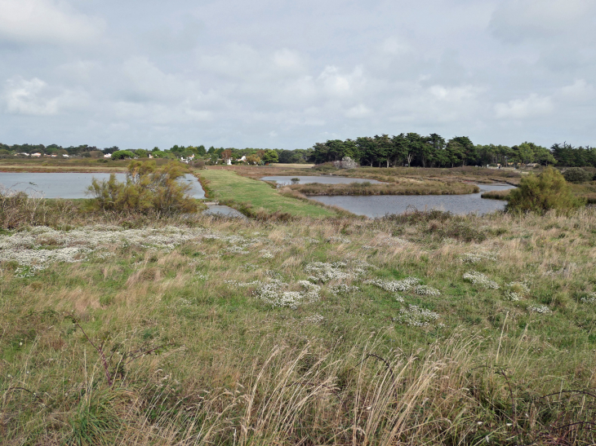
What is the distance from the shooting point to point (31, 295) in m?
7.36

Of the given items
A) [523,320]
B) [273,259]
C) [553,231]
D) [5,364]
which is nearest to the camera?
[5,364]

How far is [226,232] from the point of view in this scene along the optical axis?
16891 millimetres

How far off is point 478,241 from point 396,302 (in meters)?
9.40

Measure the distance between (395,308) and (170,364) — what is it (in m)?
4.94

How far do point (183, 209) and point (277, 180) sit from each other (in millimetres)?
52625

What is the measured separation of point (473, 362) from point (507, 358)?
0.76 meters

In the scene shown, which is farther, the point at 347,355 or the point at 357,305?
the point at 357,305

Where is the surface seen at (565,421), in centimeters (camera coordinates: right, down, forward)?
(249, 186, 316)

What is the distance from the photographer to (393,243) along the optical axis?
46.1ft

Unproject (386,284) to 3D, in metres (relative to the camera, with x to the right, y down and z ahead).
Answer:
(2.32, 1.63, 8.88)

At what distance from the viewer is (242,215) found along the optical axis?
30.1 m

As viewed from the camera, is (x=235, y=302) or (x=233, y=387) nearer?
(x=233, y=387)

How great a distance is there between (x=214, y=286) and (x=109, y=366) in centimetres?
446

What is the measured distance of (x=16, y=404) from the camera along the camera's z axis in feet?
10.8

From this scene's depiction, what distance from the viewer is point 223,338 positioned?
213 inches

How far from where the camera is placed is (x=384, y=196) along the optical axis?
5153cm

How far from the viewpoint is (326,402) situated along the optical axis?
11.1ft

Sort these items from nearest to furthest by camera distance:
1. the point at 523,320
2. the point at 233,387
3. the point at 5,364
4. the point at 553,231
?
1. the point at 233,387
2. the point at 5,364
3. the point at 523,320
4. the point at 553,231

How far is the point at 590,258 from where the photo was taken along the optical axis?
11.2m

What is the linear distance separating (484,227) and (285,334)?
636 inches

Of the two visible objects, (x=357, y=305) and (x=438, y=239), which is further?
(x=438, y=239)

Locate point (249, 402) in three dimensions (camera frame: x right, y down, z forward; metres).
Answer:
(-0.42, 1.55, 2.92)
